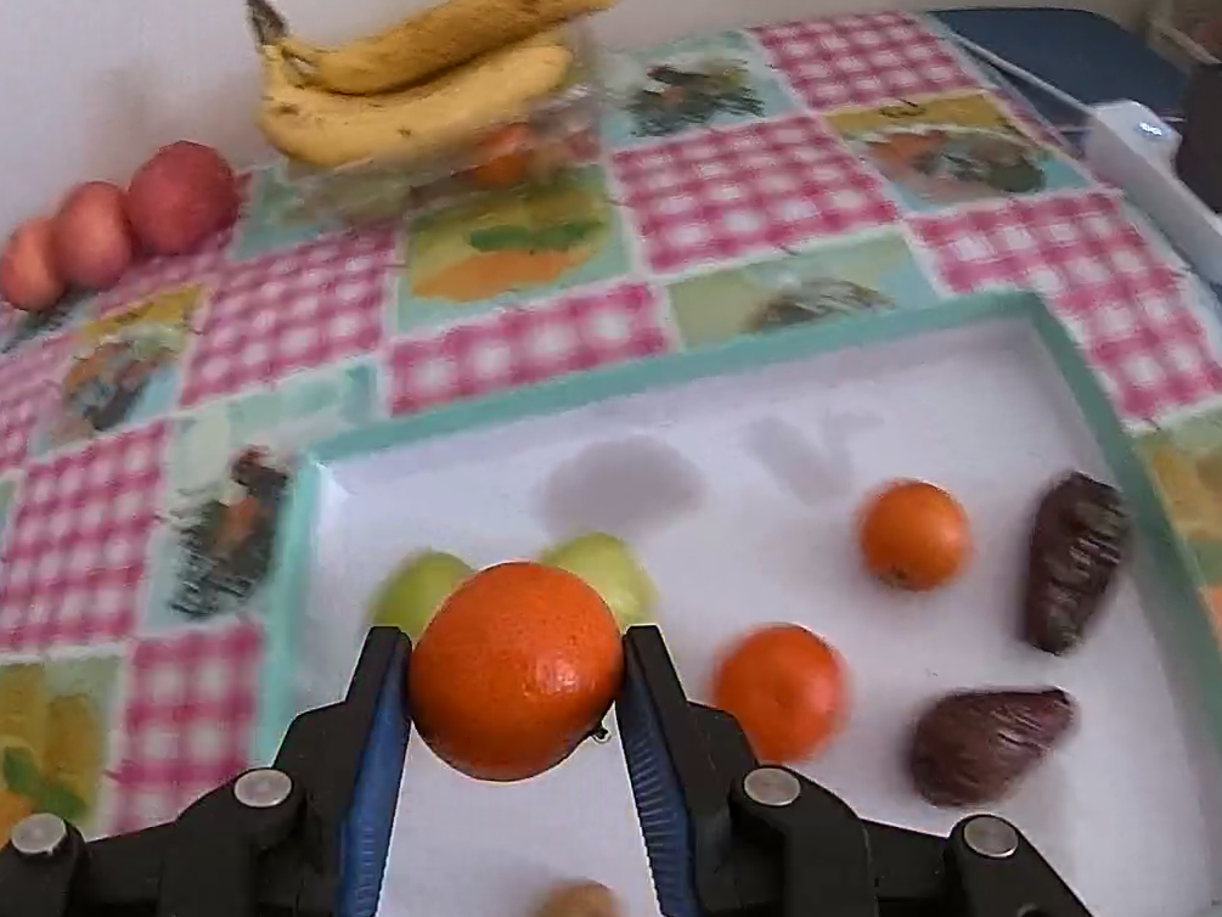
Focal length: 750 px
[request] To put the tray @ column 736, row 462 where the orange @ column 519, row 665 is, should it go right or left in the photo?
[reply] left
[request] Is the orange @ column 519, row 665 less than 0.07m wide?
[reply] yes
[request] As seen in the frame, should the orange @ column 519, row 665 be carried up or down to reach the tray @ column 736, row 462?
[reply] up
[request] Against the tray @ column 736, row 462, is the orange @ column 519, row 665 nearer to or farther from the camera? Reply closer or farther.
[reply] closer
